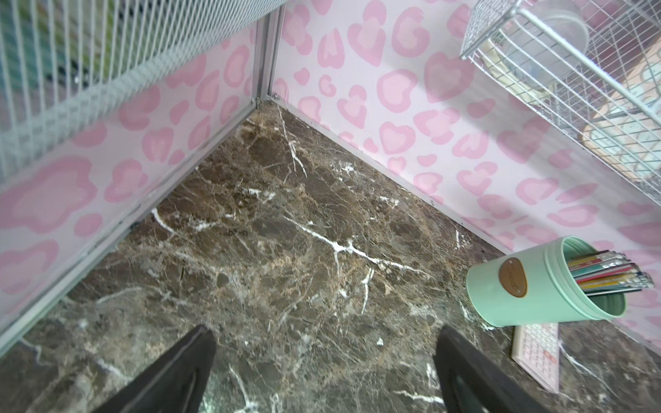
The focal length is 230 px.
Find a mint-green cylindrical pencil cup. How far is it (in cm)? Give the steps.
Location: (524, 288)
Opposite edges: (543, 244), (548, 322)
Size in pixels = √((548 - 543)² + (322 - 244)²) = 78 px
True size ≈ 10.8 cm
Distance = focal length · true size / size in pixels = 230 · 10.8 / 78 = 31.8 cm
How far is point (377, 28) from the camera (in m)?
0.362
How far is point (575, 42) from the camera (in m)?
0.186
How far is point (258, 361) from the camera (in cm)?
28.2
